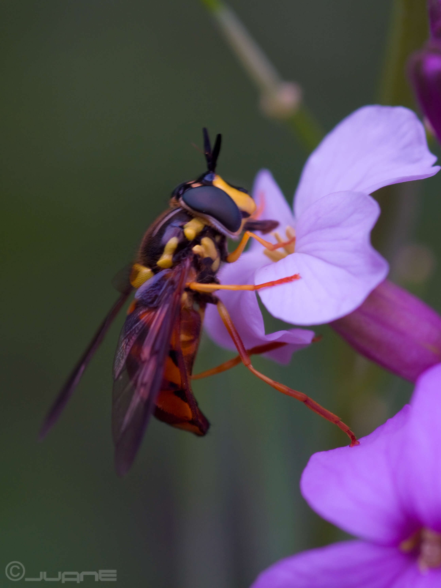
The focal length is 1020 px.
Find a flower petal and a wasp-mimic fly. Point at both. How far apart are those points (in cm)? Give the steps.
Flower petal: at (363, 485), depth ≈ 3.8 cm
Wasp-mimic fly: at (179, 312), depth ≈ 4.7 cm
Difference in the image plane ≈ 1.0 cm
Depth difference = 4.7 - 3.8 = 0.9 cm
Total distance = √(difference in the image plane² + depth difference²) = √(1.0² + 0.9²) = 1.3 cm
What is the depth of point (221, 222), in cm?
4.9
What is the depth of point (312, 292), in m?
0.041
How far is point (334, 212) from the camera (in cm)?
4.2
